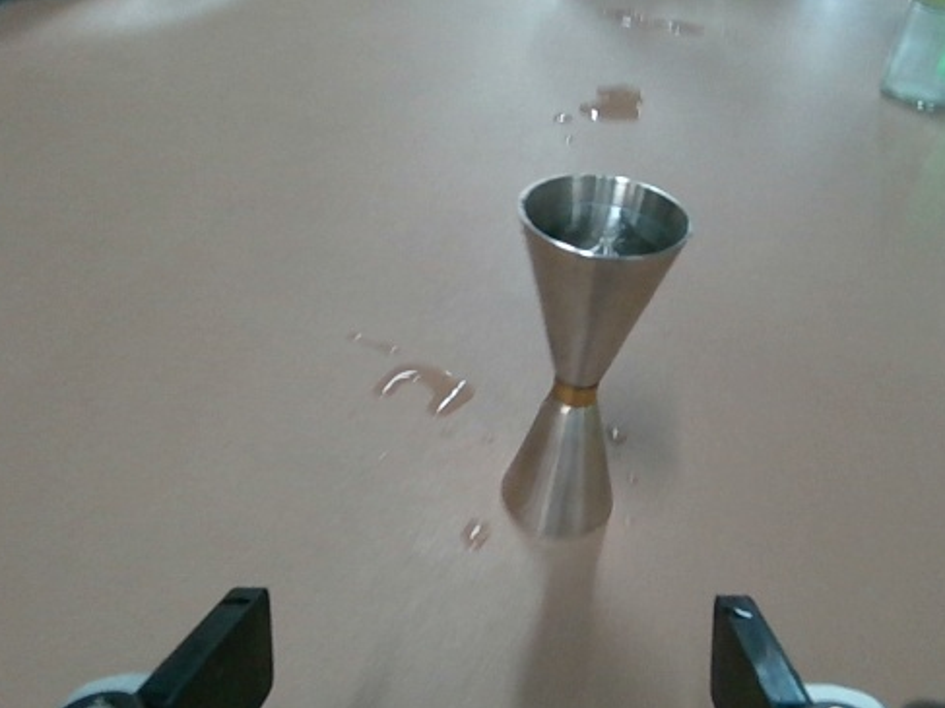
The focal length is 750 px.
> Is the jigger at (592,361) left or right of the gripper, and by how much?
right by 3 cm
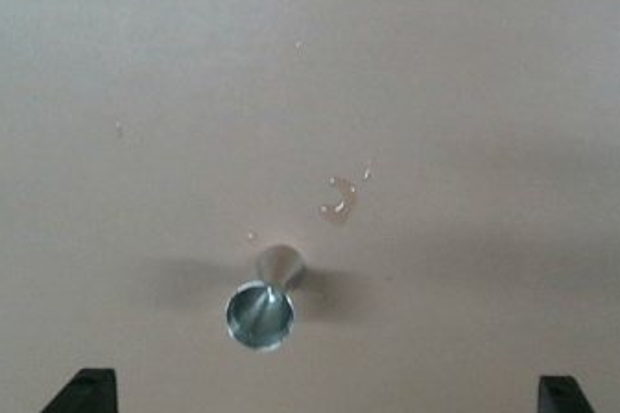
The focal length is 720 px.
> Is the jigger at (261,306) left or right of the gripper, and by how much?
left by 7 cm
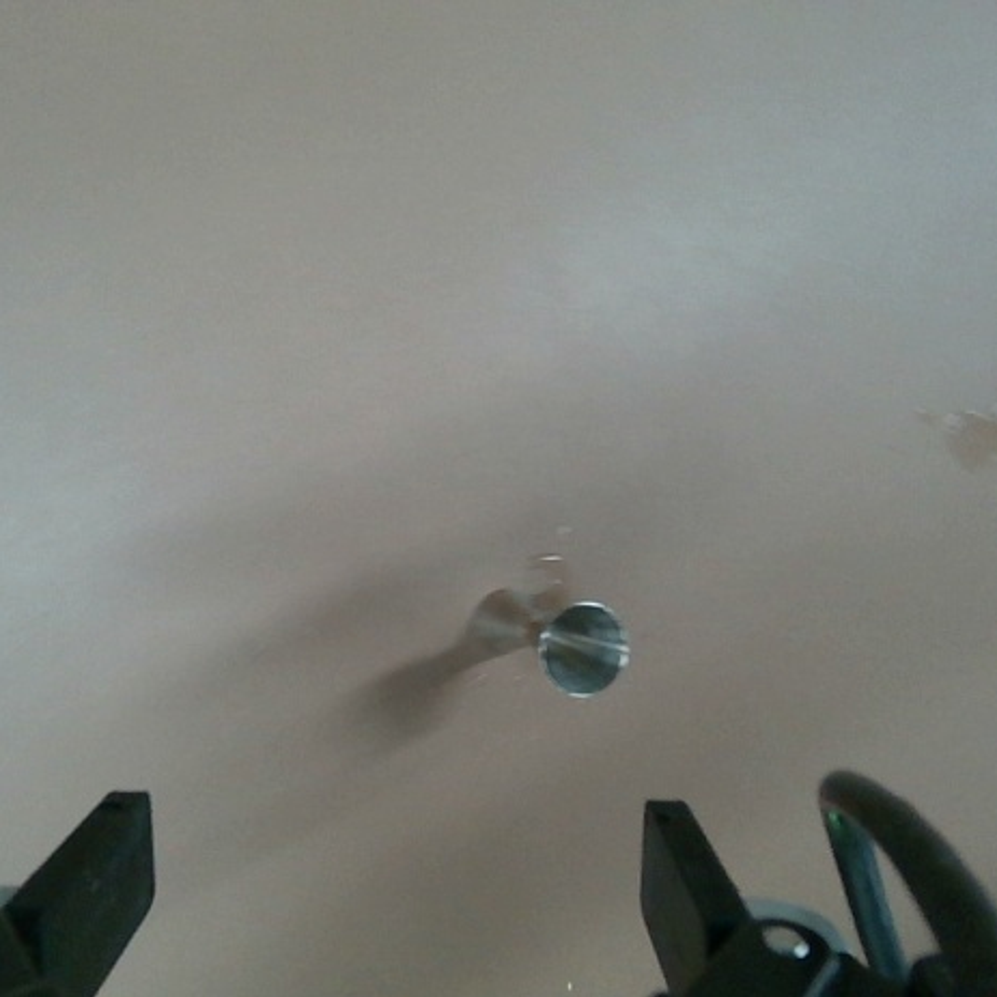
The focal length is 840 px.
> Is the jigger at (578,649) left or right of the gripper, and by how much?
right by 8 cm
